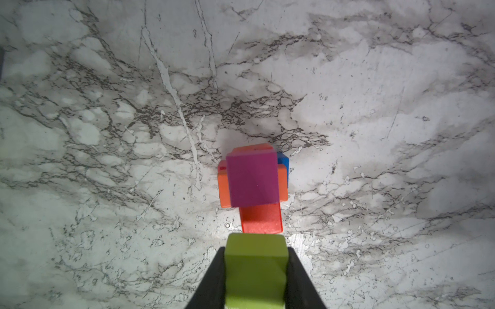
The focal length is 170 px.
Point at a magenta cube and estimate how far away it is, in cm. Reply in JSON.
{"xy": [251, 166], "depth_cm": 10.0}
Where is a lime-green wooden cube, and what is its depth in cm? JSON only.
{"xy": [256, 253], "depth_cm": 8.1}
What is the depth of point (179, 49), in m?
0.168
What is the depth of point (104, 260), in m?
0.202
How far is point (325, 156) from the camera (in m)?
0.196
